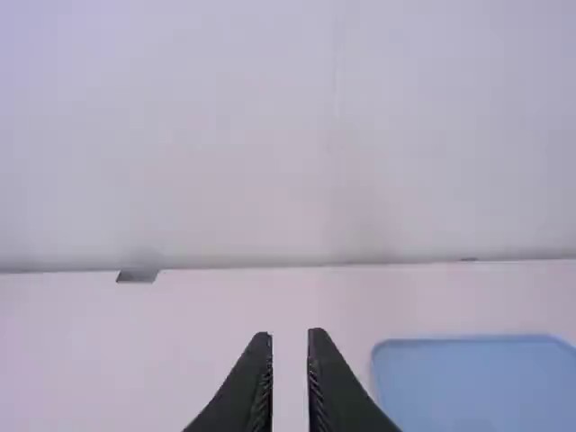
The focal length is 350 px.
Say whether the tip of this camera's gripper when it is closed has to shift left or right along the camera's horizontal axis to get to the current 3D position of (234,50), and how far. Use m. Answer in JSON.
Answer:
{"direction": "left", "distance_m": 0.070}

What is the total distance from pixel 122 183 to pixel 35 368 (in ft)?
0.898

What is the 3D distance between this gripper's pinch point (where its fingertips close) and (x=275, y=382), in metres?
0.377

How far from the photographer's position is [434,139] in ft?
1.688

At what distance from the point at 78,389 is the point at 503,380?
1.708 ft

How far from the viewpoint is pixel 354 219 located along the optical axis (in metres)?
0.584

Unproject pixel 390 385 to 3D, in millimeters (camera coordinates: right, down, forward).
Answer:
(123, 202, 427)

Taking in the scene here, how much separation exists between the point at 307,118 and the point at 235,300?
0.958 feet

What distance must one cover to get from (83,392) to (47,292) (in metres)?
0.219

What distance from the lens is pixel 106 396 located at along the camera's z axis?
1.372 ft

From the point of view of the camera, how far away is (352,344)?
0.477 m

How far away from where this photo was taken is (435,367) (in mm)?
446

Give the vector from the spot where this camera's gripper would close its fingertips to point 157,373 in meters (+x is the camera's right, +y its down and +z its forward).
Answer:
(-0.167, 0.159, 0.347)

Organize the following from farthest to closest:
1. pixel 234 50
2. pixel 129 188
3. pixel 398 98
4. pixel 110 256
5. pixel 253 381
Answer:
pixel 110 256 → pixel 129 188 → pixel 398 98 → pixel 234 50 → pixel 253 381

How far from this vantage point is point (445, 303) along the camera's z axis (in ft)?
1.760

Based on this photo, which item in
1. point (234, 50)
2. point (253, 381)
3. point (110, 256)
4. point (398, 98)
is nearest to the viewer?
point (253, 381)

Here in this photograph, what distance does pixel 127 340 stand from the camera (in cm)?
48.4

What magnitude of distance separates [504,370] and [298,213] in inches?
13.89

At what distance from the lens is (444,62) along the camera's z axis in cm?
46.1

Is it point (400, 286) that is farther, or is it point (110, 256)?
point (110, 256)

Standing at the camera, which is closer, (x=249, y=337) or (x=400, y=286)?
(x=249, y=337)

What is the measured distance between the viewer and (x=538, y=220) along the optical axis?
1.951ft

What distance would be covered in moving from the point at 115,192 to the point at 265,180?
236 millimetres

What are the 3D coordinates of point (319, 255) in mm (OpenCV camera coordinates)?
(54, 61, 622)

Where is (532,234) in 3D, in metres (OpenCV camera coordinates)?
(0.424, 0.025, 0.609)

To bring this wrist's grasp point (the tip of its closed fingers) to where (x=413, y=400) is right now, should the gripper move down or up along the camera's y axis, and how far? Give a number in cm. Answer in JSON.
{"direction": "down", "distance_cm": 17.8}
